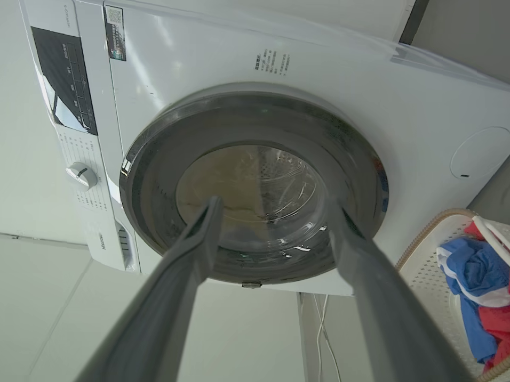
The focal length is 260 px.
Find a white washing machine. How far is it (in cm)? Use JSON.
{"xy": [283, 113], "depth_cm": 35.8}
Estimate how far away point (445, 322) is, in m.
0.550
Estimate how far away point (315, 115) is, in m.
0.356
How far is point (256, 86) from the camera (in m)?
0.368
